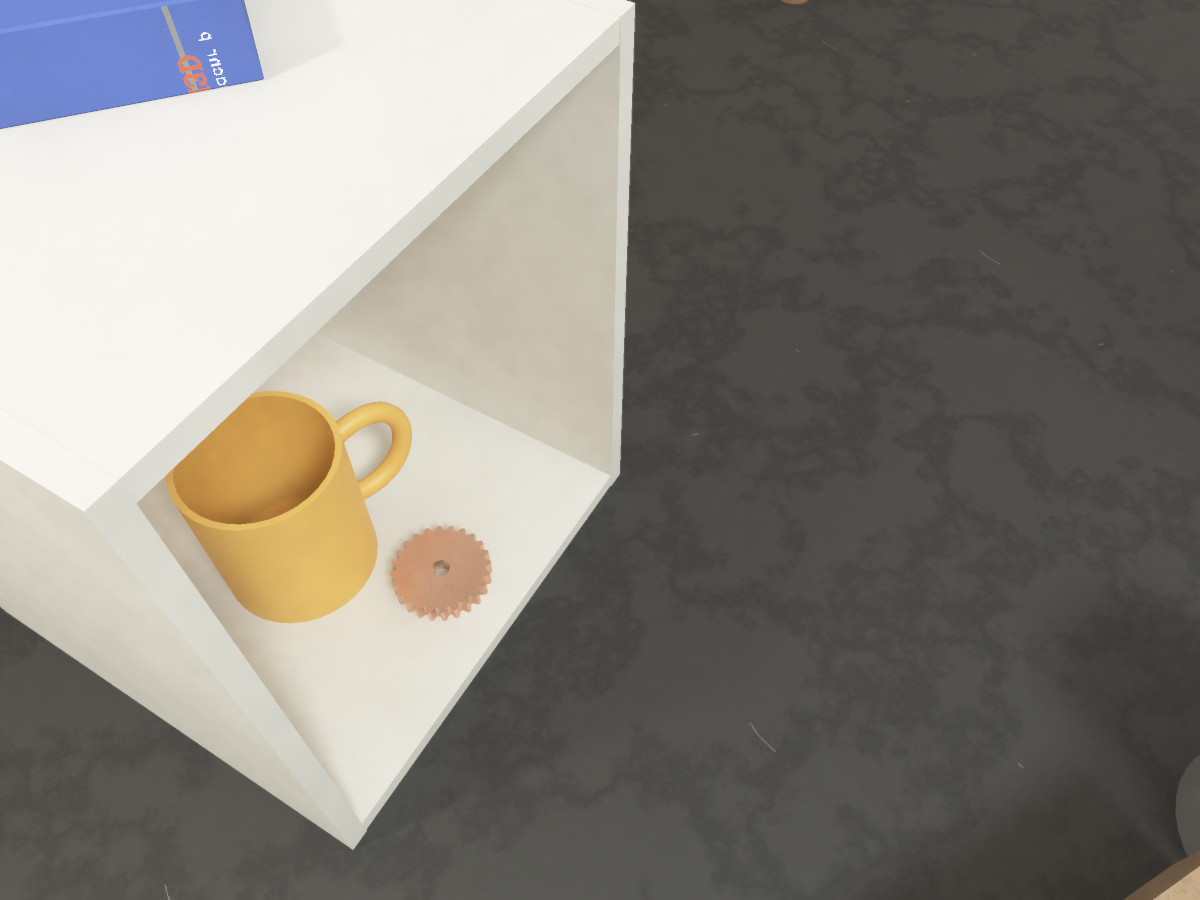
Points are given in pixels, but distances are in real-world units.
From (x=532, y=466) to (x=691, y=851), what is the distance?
211 mm

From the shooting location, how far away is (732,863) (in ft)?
1.344

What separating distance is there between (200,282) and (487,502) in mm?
282

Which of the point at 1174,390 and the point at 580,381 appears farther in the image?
the point at 1174,390

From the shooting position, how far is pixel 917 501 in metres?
0.520

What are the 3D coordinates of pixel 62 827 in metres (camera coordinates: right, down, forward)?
(-0.234, 0.165, 0.418)

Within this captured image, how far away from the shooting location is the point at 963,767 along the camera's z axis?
0.434m

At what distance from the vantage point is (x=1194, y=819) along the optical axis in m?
0.407

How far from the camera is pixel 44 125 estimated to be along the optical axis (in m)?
0.275

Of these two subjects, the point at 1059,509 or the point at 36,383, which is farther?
the point at 1059,509

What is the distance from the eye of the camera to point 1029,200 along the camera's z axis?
2.196ft

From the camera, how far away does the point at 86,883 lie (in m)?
0.404

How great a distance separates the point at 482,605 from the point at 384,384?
15.7 cm

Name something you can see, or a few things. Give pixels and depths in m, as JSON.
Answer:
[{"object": "mug", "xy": [271, 481], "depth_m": 0.488}]

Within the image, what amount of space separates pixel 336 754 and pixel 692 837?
0.530 feet

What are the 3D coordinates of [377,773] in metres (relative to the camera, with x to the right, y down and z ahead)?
(-0.098, 0.143, 0.423)

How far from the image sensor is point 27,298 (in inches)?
9.19
